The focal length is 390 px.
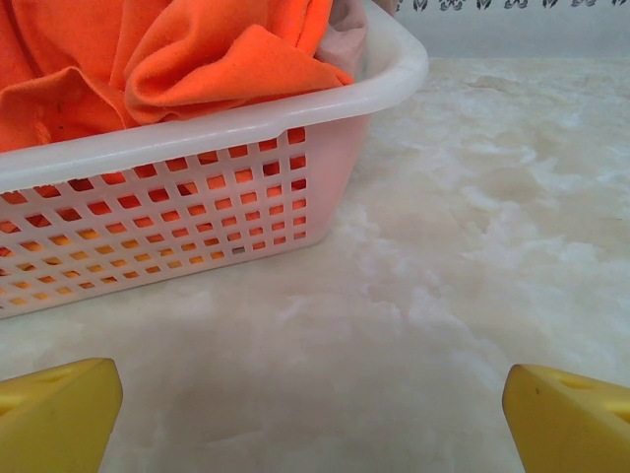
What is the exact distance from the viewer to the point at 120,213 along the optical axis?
0.14m

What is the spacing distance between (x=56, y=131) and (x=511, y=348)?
0.679 ft

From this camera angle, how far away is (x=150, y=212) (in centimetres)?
14.6

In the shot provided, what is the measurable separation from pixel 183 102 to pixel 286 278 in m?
0.12

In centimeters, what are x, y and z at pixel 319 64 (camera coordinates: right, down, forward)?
(0.3, -5.1, 11.1)

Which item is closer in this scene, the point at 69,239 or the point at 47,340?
the point at 69,239

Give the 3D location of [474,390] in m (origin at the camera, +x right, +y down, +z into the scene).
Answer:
(0.068, 0.062, 0.158)

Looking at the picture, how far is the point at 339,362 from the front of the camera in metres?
0.17

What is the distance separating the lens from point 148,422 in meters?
0.16

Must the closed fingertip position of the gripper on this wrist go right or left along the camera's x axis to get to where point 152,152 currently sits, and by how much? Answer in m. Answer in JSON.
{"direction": "left", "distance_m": 0.044}

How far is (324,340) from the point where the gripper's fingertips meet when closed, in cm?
8.6

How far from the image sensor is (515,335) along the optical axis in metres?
0.17

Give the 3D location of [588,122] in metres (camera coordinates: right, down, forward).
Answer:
(0.210, -0.088, 0.288)

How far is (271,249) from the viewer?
0.20 m

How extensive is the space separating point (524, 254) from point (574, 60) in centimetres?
27.2

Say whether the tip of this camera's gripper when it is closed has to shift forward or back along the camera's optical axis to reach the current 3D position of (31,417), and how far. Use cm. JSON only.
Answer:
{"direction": "back", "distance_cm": 2.7}

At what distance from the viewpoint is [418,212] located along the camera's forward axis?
9.16 inches

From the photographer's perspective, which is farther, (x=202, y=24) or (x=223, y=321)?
(x=223, y=321)

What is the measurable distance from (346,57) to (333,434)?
0.14m

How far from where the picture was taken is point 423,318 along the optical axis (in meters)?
0.18

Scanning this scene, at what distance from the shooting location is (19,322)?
0.645 feet

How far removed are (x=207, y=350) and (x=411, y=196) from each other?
0.15 meters

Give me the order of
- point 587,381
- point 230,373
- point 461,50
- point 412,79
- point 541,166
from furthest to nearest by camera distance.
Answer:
point 461,50, point 541,166, point 230,373, point 412,79, point 587,381

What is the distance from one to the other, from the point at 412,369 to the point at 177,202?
119mm

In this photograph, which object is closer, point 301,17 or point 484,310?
point 301,17

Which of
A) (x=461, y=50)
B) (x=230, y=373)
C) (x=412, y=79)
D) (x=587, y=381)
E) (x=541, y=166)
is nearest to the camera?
(x=587, y=381)

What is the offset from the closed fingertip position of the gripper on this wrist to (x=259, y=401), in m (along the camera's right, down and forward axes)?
(-0.021, 0.033, 0.067)
